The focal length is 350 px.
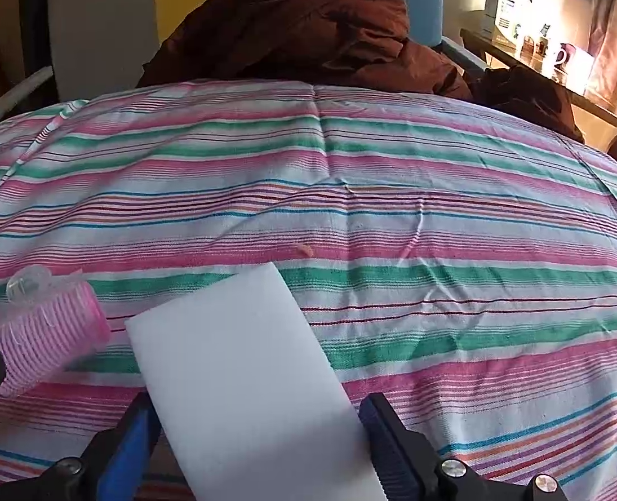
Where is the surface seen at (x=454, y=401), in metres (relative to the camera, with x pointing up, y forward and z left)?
(-0.063, 0.132, -0.066)

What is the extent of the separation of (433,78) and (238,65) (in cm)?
23.7

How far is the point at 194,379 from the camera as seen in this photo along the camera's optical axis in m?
0.099

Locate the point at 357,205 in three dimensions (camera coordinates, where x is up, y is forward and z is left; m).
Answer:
(0.030, 0.226, -0.032)

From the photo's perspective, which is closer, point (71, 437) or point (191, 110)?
point (71, 437)

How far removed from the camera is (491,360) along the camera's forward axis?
15.0cm

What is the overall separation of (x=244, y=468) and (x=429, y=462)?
54 mm

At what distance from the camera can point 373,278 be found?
0.182 m

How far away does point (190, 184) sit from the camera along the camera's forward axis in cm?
23.4

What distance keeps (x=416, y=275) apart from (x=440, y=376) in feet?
0.203

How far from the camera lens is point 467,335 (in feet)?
0.524

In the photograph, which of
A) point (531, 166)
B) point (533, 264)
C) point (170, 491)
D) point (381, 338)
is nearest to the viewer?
point (170, 491)

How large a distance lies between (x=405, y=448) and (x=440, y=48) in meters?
1.001

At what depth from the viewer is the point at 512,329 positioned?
16.4 cm

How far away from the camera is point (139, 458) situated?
78mm

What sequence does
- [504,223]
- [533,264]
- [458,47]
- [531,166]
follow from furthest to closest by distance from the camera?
[458,47] → [531,166] → [504,223] → [533,264]

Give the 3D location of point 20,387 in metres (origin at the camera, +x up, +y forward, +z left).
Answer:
(-0.053, 0.098, 0.119)

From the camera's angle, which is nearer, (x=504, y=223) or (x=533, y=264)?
(x=533, y=264)

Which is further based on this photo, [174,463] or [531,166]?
[531,166]

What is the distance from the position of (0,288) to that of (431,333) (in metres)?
0.255

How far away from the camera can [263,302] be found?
0.389 feet

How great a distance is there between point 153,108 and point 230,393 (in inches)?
13.18

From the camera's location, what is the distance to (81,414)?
0.114 meters
